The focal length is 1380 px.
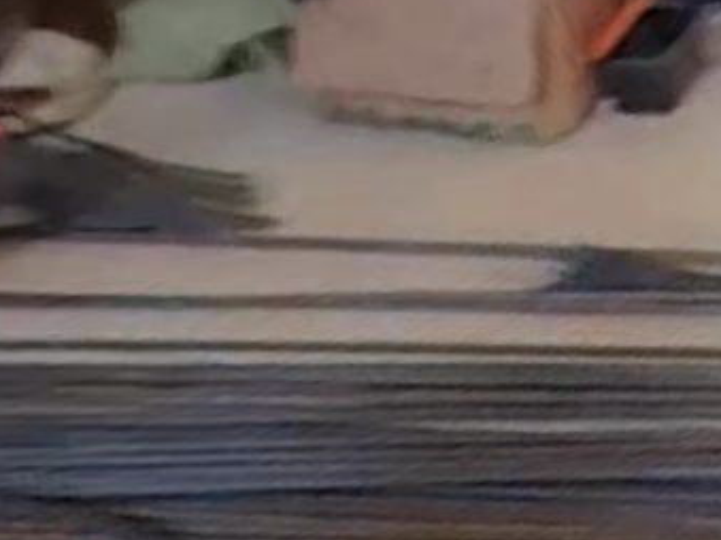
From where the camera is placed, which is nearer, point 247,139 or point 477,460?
point 477,460

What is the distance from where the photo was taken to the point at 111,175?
1.38 m

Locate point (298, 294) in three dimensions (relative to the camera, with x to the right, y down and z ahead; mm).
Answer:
(-50, 19, 1163)

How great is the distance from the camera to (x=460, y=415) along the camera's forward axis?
1.00 m

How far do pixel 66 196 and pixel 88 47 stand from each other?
0.29m

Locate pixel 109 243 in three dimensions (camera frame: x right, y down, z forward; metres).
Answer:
(-0.231, -0.026, 1.328)

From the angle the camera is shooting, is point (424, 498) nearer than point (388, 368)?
Yes

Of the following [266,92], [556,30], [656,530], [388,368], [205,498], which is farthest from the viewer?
[266,92]

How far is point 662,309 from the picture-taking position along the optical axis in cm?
105.2

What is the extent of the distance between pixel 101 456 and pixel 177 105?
551mm

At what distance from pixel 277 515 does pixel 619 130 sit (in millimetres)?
626

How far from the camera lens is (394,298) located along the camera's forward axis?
1141 mm

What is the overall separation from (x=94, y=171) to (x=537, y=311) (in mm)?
509

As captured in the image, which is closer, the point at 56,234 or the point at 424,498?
the point at 424,498

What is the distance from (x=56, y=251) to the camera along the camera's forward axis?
4.386 ft

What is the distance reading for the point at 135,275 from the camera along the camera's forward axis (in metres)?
1.28

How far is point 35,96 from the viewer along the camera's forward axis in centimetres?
153.3

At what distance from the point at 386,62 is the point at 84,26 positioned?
431 millimetres

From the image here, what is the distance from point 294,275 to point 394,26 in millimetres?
278

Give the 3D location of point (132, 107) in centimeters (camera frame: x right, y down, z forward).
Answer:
(-24.2, -17.6, 151.8)

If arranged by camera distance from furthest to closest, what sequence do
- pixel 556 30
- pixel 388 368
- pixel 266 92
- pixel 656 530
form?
pixel 266 92, pixel 556 30, pixel 388 368, pixel 656 530

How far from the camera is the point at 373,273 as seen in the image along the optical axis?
1167 mm

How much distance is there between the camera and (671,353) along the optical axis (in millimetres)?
1010
